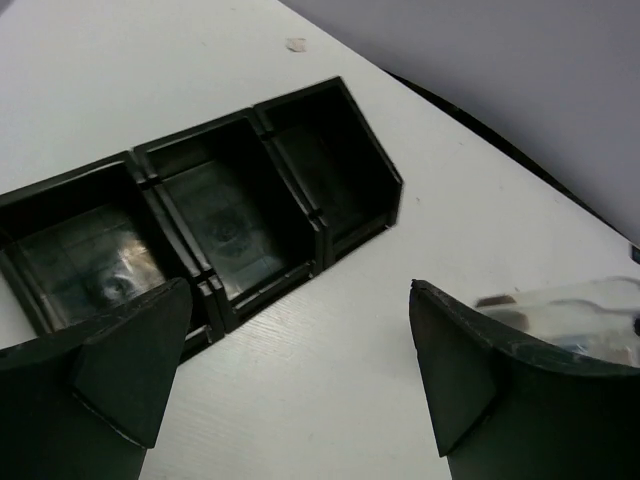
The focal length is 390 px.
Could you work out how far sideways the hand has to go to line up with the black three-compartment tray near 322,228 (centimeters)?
right 1.4 cm
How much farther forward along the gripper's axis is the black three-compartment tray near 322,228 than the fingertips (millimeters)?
175 mm
